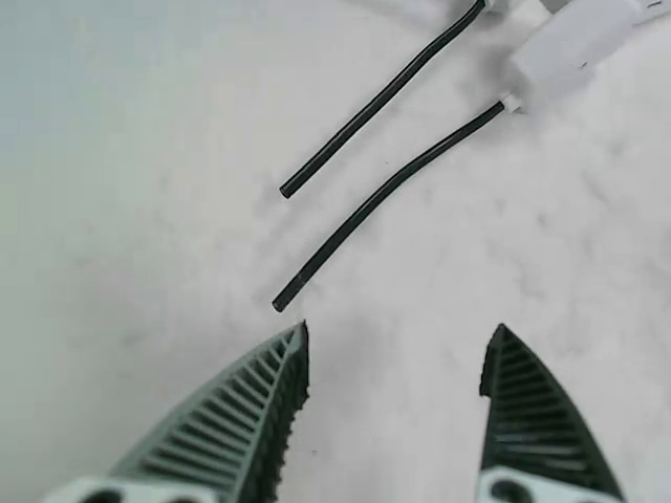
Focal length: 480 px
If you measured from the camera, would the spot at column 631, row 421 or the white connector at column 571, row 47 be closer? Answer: That's the spot at column 631, row 421.
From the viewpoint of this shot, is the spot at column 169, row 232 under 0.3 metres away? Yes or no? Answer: Yes.
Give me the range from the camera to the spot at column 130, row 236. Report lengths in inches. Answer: Depth: 7.4 inches.
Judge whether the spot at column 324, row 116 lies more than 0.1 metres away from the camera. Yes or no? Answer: Yes.
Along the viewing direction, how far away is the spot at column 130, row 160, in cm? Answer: It's about 20.0 centimetres away.
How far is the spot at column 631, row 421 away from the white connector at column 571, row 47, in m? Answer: Best guess: 0.129 metres.
